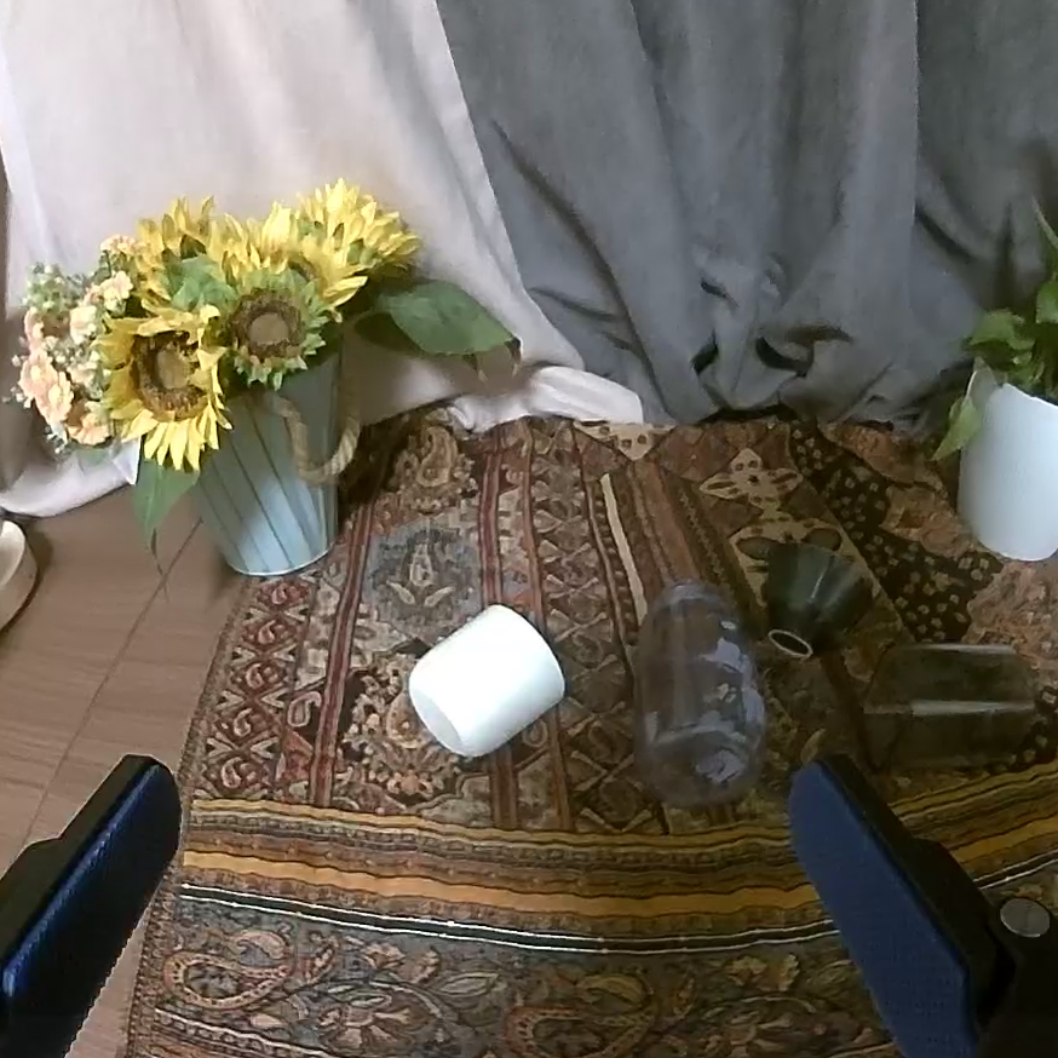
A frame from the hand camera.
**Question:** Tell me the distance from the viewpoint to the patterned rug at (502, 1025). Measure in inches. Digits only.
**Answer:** 11.1

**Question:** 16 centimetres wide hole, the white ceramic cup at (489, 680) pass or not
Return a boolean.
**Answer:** True

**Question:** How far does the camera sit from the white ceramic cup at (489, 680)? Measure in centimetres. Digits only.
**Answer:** 38.5

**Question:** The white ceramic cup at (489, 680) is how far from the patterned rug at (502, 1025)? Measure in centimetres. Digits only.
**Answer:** 17.7

